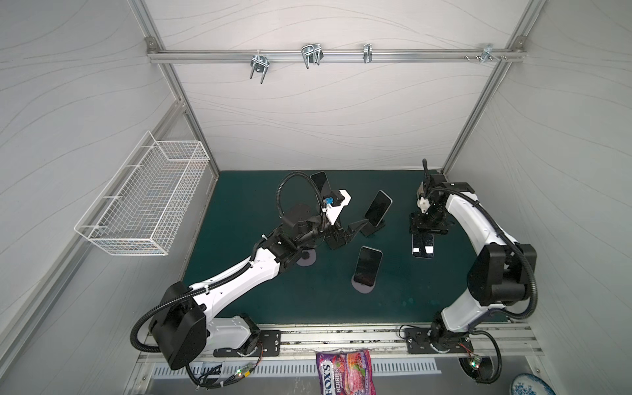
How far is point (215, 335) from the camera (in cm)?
50.6
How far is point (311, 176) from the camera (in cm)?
101.7
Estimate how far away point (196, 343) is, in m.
0.419
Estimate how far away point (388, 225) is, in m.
1.030
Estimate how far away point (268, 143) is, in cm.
114.0
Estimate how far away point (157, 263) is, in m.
0.829
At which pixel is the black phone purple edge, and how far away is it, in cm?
(380, 201), 94.0 cm
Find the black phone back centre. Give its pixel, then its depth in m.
(319, 181), 1.020 m
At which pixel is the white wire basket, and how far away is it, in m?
(140, 210), 0.693 m
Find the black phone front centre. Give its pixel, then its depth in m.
(369, 266), 0.793 m
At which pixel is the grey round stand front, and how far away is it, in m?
(363, 288), 0.861 m
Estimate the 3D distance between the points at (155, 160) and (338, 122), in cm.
69.2
